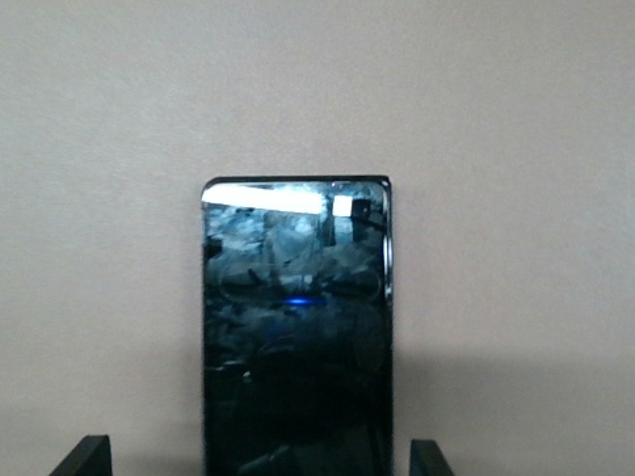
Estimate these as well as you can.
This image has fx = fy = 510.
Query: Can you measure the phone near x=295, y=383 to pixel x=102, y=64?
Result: Around 14.9 cm.
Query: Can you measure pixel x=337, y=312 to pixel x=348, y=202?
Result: Around 4.2 cm.
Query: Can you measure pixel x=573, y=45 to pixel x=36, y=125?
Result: Around 22.0 cm.
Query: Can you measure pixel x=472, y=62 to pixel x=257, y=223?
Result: Around 10.9 cm.
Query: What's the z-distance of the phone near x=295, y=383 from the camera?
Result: Roughly 18.9 cm.
